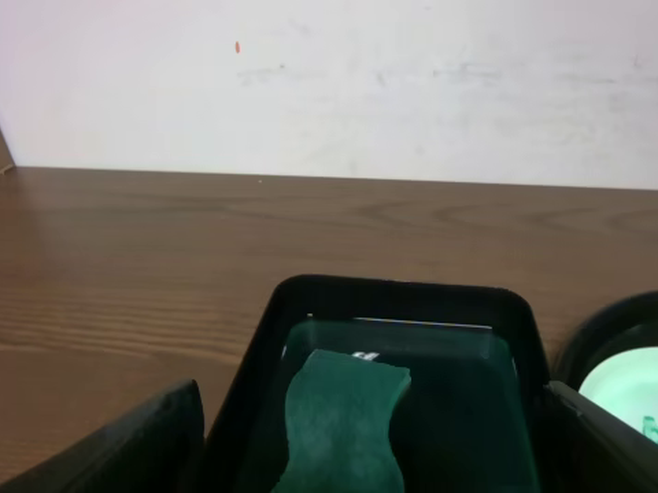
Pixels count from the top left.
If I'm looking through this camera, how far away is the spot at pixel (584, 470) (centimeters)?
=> It's roughly 8 cm from the lens.
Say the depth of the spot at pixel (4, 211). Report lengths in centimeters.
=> Estimated at 56 cm.
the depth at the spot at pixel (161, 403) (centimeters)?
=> Roughly 9 cm.
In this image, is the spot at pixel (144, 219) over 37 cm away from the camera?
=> yep
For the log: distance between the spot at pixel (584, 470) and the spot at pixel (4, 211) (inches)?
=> approx 26 in
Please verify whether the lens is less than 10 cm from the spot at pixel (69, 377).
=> nope
